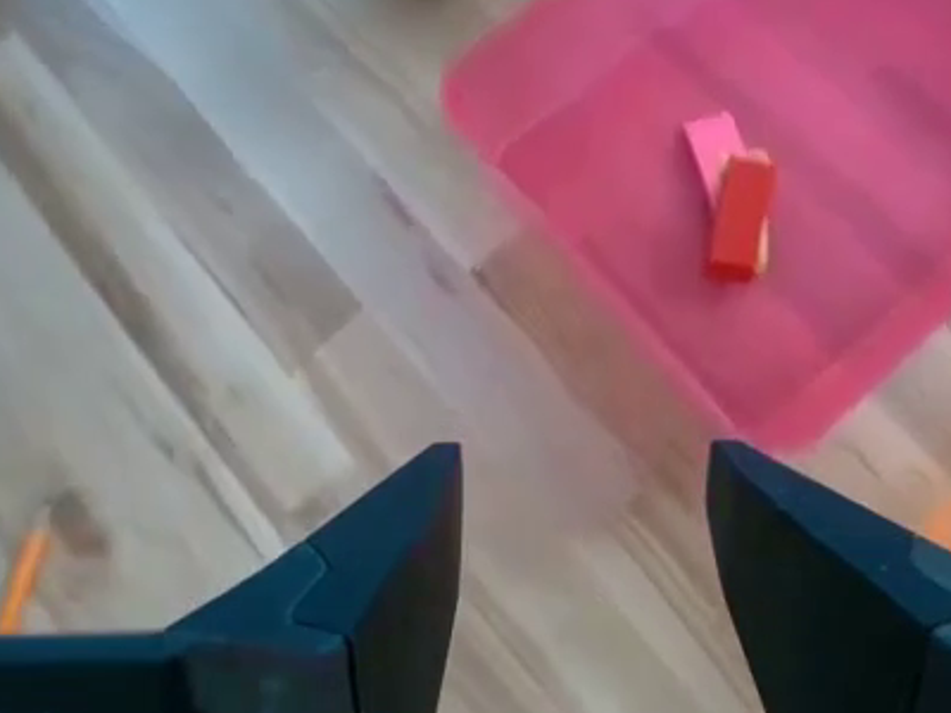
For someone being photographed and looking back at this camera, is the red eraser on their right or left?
left
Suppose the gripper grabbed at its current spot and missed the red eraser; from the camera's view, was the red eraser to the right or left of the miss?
right
